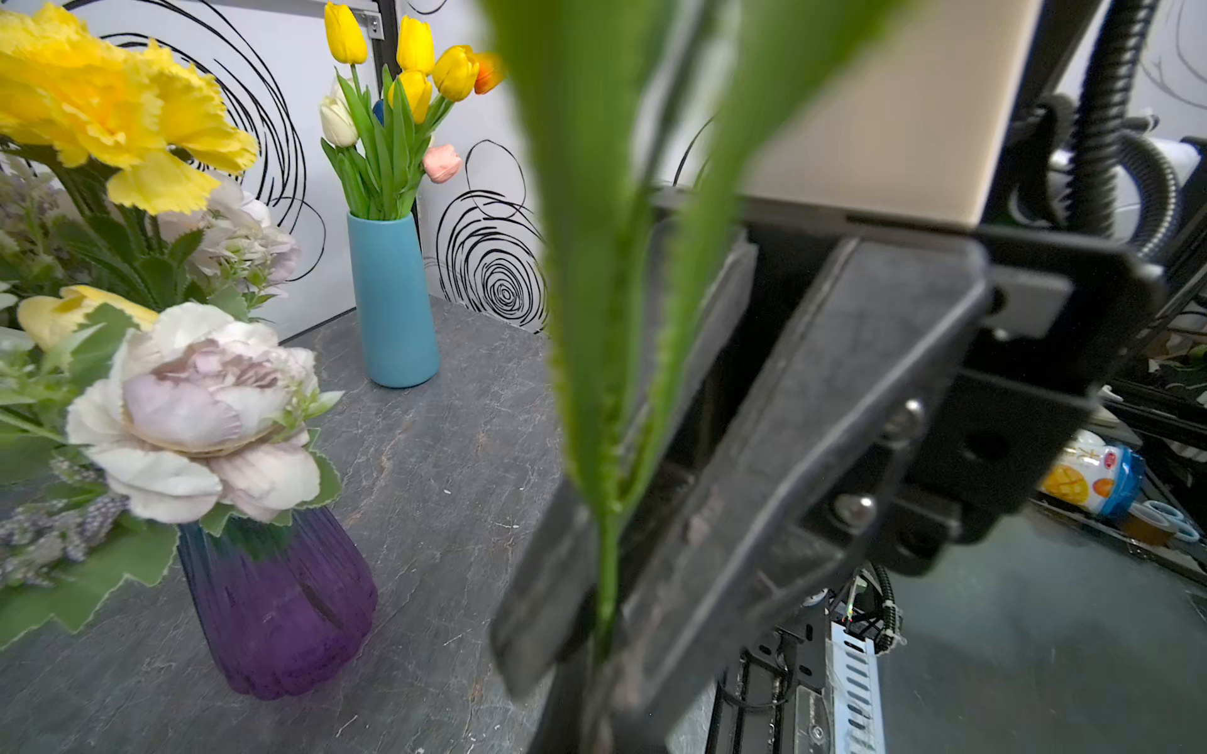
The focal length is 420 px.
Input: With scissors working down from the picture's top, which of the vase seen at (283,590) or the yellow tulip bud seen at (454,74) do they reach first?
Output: the yellow tulip bud
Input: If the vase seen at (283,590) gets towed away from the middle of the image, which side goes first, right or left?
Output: left
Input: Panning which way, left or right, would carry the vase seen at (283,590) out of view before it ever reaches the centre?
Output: right
